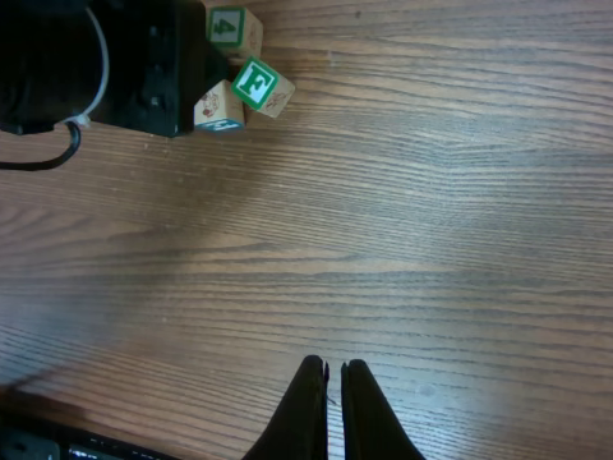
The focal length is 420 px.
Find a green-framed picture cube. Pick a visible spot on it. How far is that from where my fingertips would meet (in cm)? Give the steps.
Where the fingertips would meet: pixel (343, 380), depth ≈ 9.5 cm
Green-framed picture cube: pixel (264, 90), depth ≈ 29.7 cm
Ahead = object depth − fingertip depth = 29.7 − 9.5 = 20.2 cm
Right of the fingertips ≈ -5.7 cm
Down from the fingertips ≈ -13.4 cm
Total distance = √(ahead² + right² + down²) = √(20.2² + (-5.7)² + (-13.4)²) = 24.9 cm
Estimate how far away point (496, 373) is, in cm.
29.4
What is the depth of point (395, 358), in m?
0.313
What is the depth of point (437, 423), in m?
0.307
